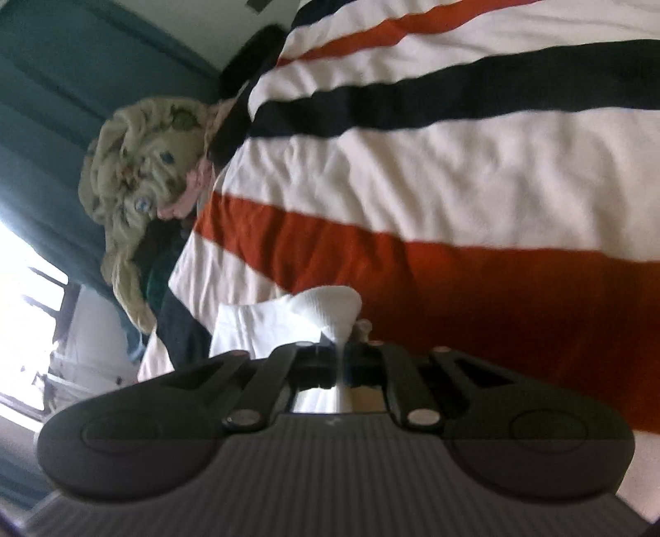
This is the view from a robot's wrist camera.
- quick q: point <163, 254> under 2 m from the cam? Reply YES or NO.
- YES.
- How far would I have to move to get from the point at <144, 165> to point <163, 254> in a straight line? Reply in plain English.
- distance from the point at <144, 165> to point <163, 254> is roughly 0.382 m
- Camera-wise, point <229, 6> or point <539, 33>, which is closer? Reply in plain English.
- Between point <229, 6> and point <539, 33>, the one more in the foreground is point <539, 33>.
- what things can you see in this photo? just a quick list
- striped bedding, white cloth, pile of clothes, curtain, window, gripper
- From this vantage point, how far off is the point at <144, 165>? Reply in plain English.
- The point at <144, 165> has a depth from the camera of 1.041 m.
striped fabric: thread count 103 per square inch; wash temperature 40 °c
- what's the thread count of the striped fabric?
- 103 per square inch
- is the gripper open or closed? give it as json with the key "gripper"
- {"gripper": "closed"}
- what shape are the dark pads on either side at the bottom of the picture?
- they're rounded, elongated shapes that narrow toward the middle.
